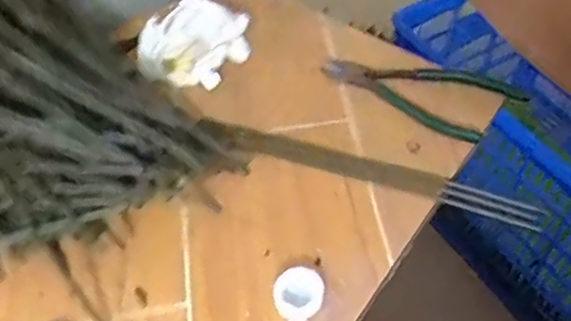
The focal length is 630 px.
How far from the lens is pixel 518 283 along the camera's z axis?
3.321ft

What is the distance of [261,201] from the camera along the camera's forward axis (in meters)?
0.492

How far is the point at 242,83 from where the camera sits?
0.574 m

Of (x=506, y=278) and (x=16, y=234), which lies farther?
(x=506, y=278)

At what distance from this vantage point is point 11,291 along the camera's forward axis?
0.449 m

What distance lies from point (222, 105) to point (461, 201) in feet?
0.735

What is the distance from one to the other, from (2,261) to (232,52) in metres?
0.247

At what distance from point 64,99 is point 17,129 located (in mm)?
36

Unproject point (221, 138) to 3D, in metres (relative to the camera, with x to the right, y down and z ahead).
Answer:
(-0.049, -0.017, 0.512)

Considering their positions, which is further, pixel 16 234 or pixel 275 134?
pixel 275 134

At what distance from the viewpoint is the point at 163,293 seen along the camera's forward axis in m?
0.446

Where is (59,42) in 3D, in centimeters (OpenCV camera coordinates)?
(-16.7, -8.9, 50.4)

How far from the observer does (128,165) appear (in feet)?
1.578

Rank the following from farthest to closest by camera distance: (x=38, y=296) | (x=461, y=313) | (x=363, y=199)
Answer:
(x=461, y=313) > (x=363, y=199) > (x=38, y=296)

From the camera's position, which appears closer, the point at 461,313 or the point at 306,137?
the point at 306,137

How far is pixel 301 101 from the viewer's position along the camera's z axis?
562 mm

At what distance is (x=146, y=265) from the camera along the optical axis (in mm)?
460

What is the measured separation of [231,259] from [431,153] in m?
0.182

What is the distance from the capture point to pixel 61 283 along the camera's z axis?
447mm

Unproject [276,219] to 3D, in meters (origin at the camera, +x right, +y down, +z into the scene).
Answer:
(-0.005, 0.044, 0.483)

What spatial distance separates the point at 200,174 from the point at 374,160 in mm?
137

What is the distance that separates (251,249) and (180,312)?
65 millimetres

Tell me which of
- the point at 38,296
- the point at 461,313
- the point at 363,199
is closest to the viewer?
the point at 38,296
